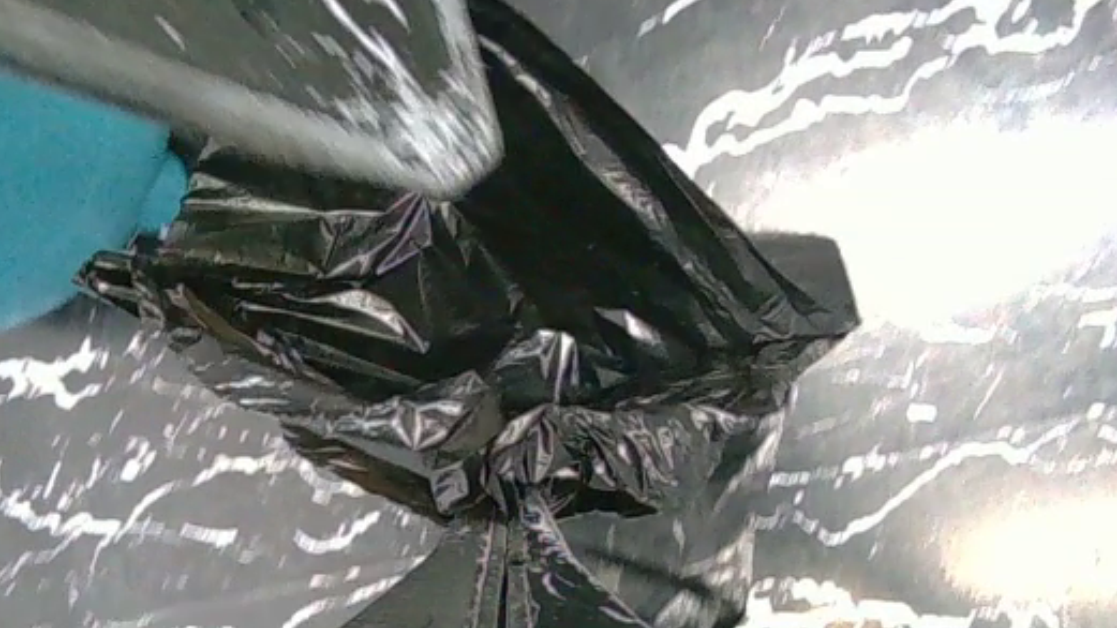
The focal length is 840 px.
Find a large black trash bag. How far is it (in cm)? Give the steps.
Pixel: (560, 339)
Edge pixels: (340, 472), (612, 103)
Apparent span = sqrt((612 - 340)^2 + (472 - 103)^2) = 458 px
Real span: about 8.8 cm
Distance = focal length * real span / apparent span = 840 * 8.8 / 458 = 16.1 cm
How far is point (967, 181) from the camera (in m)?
0.287
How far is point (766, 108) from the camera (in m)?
0.302
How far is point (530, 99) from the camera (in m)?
0.158
